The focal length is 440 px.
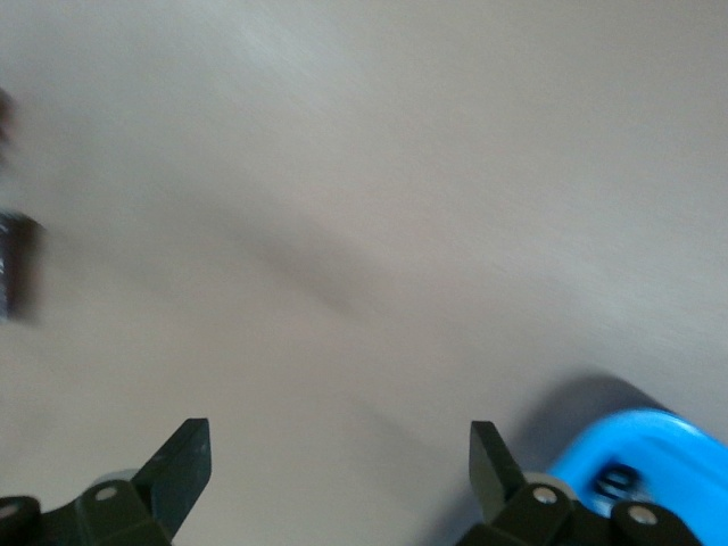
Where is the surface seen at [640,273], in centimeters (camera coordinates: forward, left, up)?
(24.2, -15.1, 0.2)

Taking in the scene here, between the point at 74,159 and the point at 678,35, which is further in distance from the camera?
the point at 74,159

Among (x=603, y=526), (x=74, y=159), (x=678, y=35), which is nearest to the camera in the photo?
(x=603, y=526)

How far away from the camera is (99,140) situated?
249 millimetres

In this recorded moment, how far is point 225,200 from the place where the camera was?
251mm

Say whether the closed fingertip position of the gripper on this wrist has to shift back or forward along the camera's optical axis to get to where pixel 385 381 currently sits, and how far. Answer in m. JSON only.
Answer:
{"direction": "forward", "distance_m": 0.102}

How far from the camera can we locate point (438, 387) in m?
0.27

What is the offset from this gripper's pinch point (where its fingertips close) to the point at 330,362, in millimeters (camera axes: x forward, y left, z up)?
(102, 12, 11)

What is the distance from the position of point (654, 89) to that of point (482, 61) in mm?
88

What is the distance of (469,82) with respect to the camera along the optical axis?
22.9cm

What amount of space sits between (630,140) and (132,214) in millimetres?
279

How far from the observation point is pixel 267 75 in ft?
0.77

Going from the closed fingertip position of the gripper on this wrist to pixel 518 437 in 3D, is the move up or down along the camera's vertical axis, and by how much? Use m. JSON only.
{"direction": "down", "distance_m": 0.035}

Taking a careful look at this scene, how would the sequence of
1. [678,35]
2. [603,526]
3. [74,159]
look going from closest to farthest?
[603,526], [678,35], [74,159]

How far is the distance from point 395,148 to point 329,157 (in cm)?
3.6

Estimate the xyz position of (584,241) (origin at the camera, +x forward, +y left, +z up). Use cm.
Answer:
(24.1, -11.9, 2.0)

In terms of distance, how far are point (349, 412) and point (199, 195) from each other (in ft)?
0.52

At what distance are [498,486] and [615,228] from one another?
178mm

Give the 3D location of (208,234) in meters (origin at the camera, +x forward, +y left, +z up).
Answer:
(0.256, 0.092, 0.025)

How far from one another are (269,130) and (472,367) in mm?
179

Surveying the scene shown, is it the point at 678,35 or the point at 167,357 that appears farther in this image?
the point at 167,357

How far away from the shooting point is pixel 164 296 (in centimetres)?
26.6

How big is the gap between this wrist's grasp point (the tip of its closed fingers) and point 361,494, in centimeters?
14.3

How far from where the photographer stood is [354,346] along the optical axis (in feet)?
0.86

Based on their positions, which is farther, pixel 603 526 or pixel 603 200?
pixel 603 200

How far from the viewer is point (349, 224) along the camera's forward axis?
0.25 meters

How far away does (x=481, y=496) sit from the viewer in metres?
0.14
